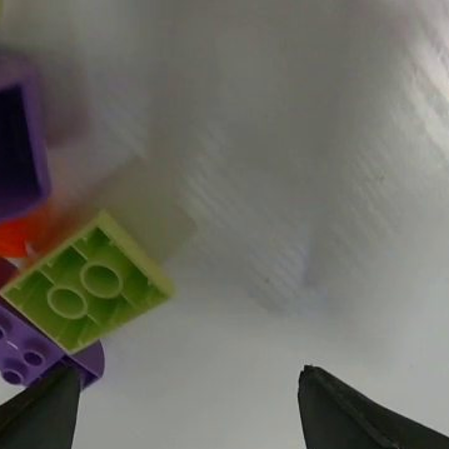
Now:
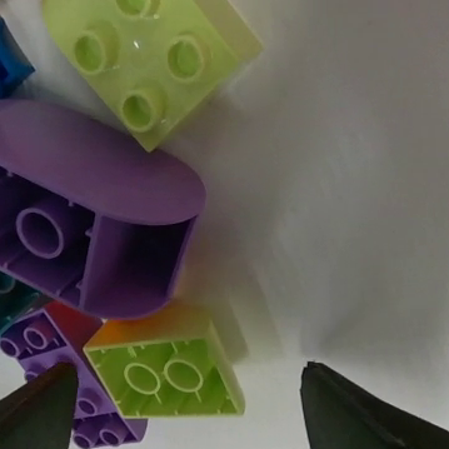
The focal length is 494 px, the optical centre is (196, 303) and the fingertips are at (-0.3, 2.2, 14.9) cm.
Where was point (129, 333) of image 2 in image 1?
[34, 257]
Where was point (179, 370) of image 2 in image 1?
[95, 276]
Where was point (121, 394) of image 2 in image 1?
[59, 330]
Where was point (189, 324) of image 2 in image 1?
[83, 221]
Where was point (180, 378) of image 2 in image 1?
[99, 284]
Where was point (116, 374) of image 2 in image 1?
[44, 309]
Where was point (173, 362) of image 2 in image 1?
[85, 270]
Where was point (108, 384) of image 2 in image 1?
[40, 324]
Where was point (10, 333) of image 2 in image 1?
out of view
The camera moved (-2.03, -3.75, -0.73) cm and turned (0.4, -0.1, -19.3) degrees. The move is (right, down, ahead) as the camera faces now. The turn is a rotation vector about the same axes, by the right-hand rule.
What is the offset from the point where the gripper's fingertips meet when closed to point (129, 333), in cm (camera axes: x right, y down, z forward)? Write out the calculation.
Match in image 1: (34, 257)
Lens distortion: small
Without the rotation = (34, 257) rotated by (-0.4, 0.1, 19.3) degrees = (59, 210)
Disparity in y = 210 - 333 = -123 px
Pixels from centre = 210 - 303 = -93 px
Depth = (focal length * move down - pixels from centre * move ahead) / disparity = (494 * (-3.75) - (-93) * (-0.73)) / (-123) = (-1852.5 - 67.89) / (-123) = -1920.39 / (-123) = 15.6 cm
Right of the camera = (x - centre x) * depth / focal length = (129 - 196) * 15.6 / 494 = -2.1 cm
Down from the camera = (y - centre y) * depth / focal length = (333 - 303) * 15.6 / 494 = 0.9 cm
From the fingertips = (right, down, depth) - fingertips = (-2.1, 0.9, 15.6) - (-0.3, 2.2, 14.9) = (-1.8, -1.3, 0.7) cm
Between the fingers? maybe
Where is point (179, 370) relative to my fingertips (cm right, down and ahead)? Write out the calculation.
Match in image 1: (95, 276)
Lens distortion: small
Without the rotation = (95, 276) rotated by (-0.4, 0.1, 19.3) degrees = (110, 248)
Disparity in y = 248 - 370 = -122 px
Pixels from centre = 248 - 303 = -55 px
Depth = (focal length * move down - pixels from centre * move ahead) / disparity = (494 * (-3.75) - (-55) * (-0.73)) / (-122) = (-1852.5 - 40.15) / (-122) = -1892.65 / (-122) = 15.5 cm
Right of the camera = (x - centre x) * depth / focal length = (179 - 196) * 15.5 / 494 = -0.5 cm
Down from the camera = (y - centre y) * depth / focal length = (370 - 303) * 15.5 / 494 = 2.1 cm
From the fingertips = (right, down, depth) - fingertips = (-0.5, 2.1, 15.5) - (-0.3, 2.2, 14.9) = (-0.2, -0.1, 0.6) cm
Between the fingers? yes
